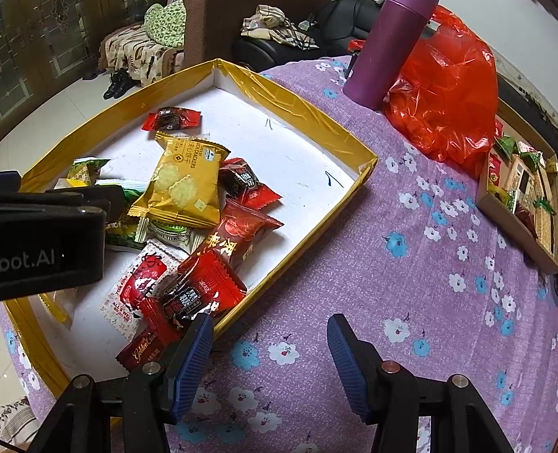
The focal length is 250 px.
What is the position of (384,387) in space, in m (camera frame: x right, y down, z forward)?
(0.035, 0.051, 0.065)

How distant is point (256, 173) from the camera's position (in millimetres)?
228

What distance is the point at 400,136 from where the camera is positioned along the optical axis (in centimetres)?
30.3

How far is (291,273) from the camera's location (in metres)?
0.191

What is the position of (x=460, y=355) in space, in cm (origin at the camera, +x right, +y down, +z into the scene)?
(17.9, 11.8, 17.3)

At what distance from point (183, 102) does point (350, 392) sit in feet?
1.030

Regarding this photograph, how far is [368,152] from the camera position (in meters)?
0.218

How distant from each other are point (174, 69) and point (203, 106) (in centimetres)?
131.2

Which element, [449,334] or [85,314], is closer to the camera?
[85,314]

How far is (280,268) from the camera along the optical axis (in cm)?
14.8

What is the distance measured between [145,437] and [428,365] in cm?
21.8

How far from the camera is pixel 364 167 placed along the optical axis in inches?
9.04

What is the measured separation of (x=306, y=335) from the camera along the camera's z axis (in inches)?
6.65

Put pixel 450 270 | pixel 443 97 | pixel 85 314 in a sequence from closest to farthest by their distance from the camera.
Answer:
1. pixel 85 314
2. pixel 450 270
3. pixel 443 97

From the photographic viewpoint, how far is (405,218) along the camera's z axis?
23.8cm

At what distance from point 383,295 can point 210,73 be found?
30.7cm

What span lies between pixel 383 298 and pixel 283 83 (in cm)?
27.8

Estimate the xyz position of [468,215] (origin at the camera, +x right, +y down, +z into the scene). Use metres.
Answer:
(0.244, -0.022, 0.258)

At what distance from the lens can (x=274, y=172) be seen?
0.232 meters

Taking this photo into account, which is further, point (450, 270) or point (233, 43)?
point (233, 43)

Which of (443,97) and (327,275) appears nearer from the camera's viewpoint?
(327,275)

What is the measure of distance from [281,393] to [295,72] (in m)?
0.396

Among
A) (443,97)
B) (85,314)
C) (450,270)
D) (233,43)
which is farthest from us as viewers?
(233,43)
